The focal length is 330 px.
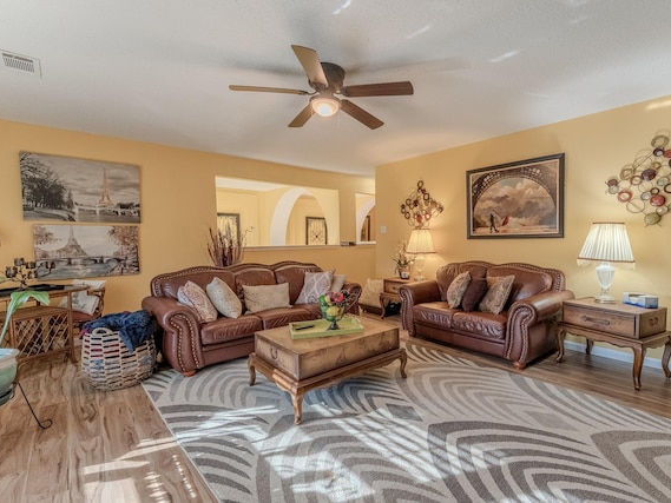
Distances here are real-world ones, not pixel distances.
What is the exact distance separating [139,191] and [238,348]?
8.59 feet

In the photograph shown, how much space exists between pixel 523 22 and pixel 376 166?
3941mm

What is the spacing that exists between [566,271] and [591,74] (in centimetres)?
206

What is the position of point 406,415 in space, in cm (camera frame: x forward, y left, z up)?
(229, -50, -114)

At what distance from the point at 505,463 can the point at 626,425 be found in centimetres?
101

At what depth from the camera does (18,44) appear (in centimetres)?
228

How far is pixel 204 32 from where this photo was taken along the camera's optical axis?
2.12 m

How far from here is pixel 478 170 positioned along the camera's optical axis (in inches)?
172

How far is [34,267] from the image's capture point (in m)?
3.70

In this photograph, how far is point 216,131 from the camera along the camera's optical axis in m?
4.01

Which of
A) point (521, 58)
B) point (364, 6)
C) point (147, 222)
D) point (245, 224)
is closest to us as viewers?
point (364, 6)

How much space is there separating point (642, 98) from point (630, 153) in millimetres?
501

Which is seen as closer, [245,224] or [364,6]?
[364,6]

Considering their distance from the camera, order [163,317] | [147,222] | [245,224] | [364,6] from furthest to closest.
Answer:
[245,224] → [147,222] → [163,317] → [364,6]

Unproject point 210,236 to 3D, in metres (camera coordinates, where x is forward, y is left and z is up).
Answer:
(5.08, 1.86, 0.23)

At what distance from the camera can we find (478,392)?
8.45 ft

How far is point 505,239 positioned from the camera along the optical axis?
13.7 ft

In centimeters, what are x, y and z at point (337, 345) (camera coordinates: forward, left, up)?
(247, -2, -70)

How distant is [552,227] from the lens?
370cm

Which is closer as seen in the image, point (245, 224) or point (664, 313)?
point (664, 313)

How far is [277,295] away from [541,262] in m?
3.16

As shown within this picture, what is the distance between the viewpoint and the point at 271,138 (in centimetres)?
427

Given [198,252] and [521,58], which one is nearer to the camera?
[521,58]
